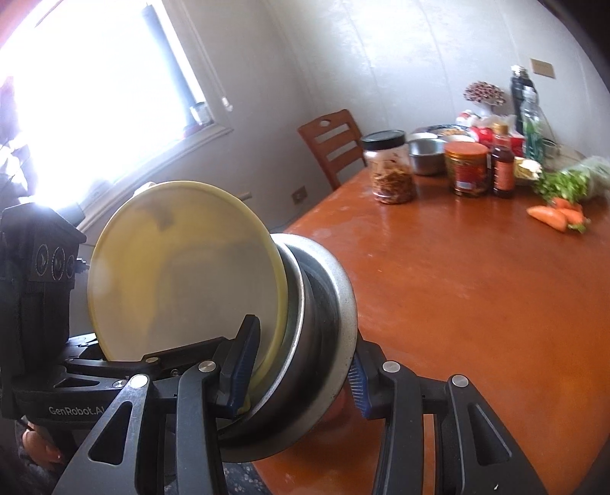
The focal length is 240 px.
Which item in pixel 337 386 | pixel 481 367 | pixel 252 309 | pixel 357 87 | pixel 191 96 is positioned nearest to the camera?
pixel 337 386

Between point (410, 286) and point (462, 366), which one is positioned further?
point (410, 286)

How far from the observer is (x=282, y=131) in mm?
1196

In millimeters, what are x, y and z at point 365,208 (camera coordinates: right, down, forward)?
(133, -108, 470)

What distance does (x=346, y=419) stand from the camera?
0.18 meters

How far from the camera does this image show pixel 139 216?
101 millimetres

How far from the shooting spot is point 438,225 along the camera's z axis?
0.35 m

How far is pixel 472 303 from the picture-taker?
8.75 inches

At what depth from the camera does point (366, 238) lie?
39.2 cm

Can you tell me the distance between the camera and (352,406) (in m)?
0.19

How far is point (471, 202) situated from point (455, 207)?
4.3 cm

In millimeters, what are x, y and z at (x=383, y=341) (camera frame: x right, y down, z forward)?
(91, 90, 239)

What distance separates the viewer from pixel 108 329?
0.09 m

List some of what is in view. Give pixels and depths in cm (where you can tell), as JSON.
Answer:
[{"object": "steel bowl", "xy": [320, 305], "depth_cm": 11.6}, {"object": "bright window", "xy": [95, 94]}, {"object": "orange-brown table", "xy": [458, 305], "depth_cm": 23.1}, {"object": "wooden chair", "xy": [332, 140], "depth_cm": 112.9}, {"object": "jar", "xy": [389, 168], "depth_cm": 40.1}]

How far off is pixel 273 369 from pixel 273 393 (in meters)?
0.01

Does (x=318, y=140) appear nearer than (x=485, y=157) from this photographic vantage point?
No

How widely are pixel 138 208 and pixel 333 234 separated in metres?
0.37

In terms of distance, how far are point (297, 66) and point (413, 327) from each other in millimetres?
1570
